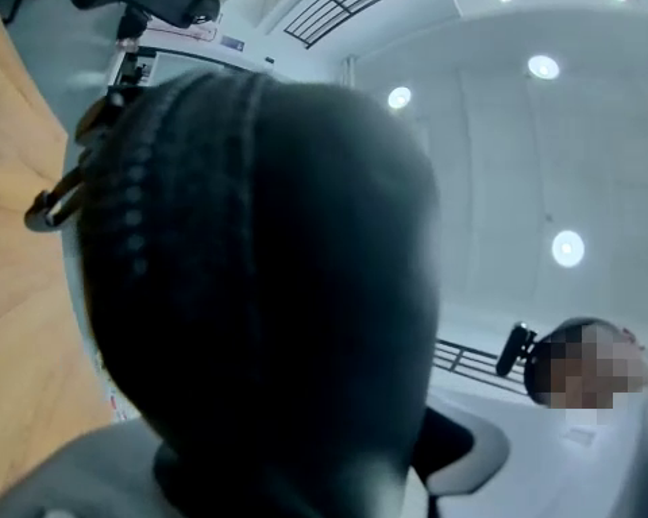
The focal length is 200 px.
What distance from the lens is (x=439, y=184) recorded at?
12.479 feet

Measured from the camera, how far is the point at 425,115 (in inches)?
144.00

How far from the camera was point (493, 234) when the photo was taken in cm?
323.6

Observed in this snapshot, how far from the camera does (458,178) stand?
3.544 meters

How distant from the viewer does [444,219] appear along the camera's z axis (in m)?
3.817

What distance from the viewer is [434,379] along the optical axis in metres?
1.336
